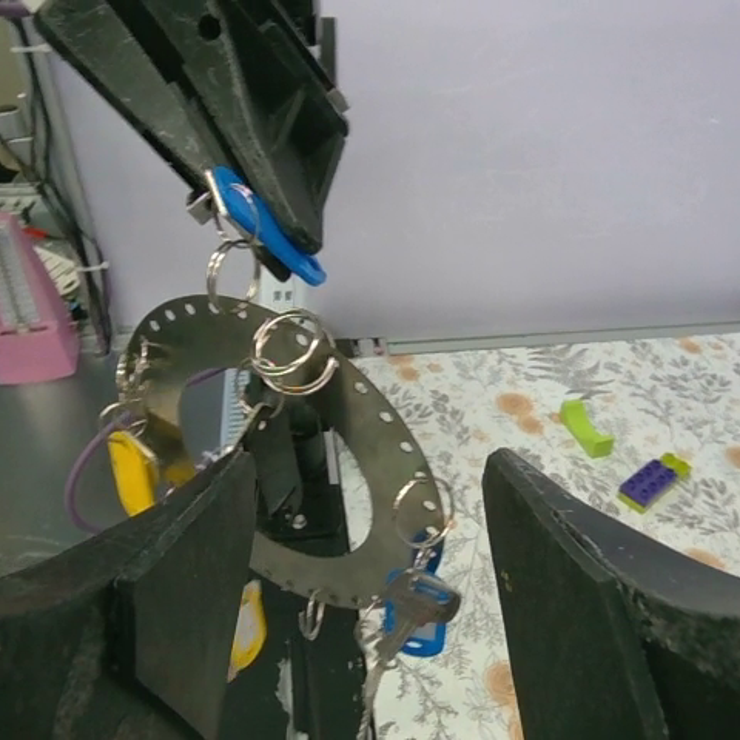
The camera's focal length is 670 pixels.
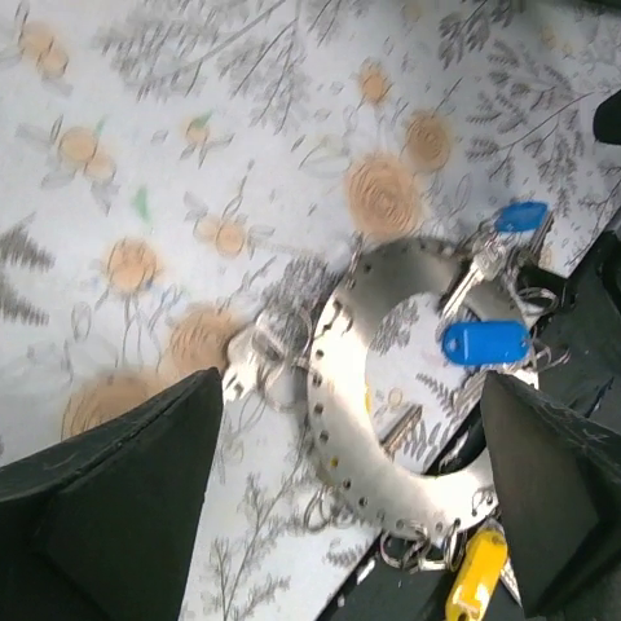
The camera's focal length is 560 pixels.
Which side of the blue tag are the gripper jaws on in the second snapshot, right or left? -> Left.
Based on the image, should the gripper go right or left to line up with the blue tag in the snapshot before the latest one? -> Left.
